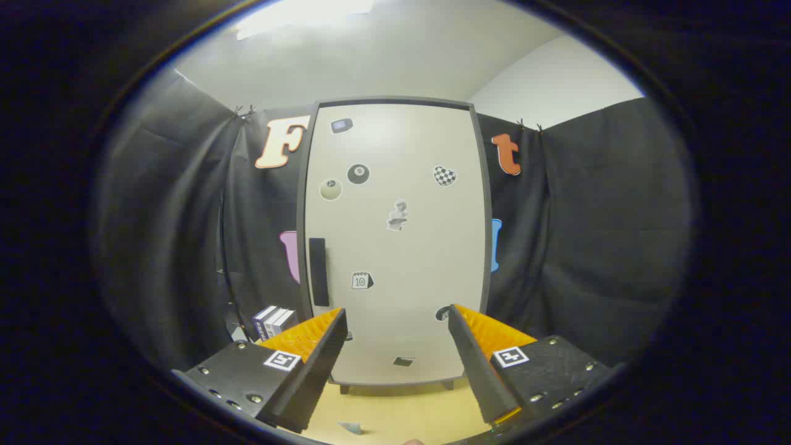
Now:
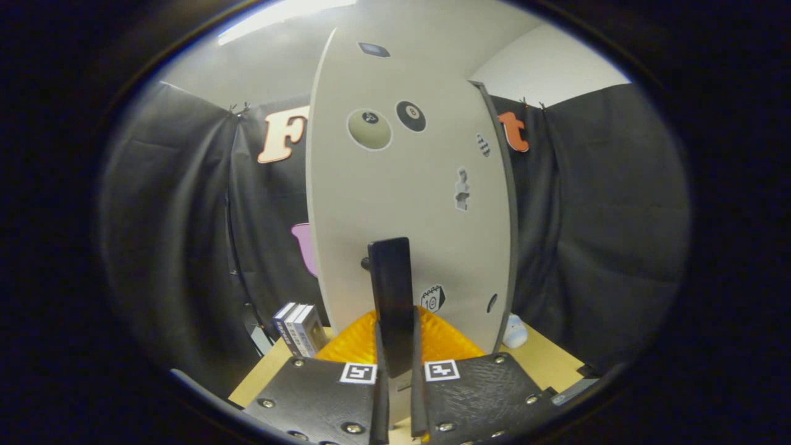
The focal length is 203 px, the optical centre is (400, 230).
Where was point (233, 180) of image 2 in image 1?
[230, 182]
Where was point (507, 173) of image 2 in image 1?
[486, 196]
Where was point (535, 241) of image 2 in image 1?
[519, 263]
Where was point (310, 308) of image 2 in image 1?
[290, 312]
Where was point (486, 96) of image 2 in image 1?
[475, 118]
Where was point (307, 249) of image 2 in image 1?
[293, 256]
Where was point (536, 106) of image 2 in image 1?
[533, 128]
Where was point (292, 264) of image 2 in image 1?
[278, 269]
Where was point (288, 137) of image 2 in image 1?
[286, 145]
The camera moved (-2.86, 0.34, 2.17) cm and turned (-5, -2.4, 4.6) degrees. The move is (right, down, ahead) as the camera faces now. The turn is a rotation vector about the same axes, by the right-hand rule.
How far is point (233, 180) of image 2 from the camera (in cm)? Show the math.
In image 1: (230, 182)
Lens distortion: too large to triangulate
Depth by eye ~ 67.2 cm
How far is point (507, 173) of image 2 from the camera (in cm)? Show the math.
In image 1: (486, 196)
Lens distortion: too large to triangulate
Depth by eye ~ 33.5 cm
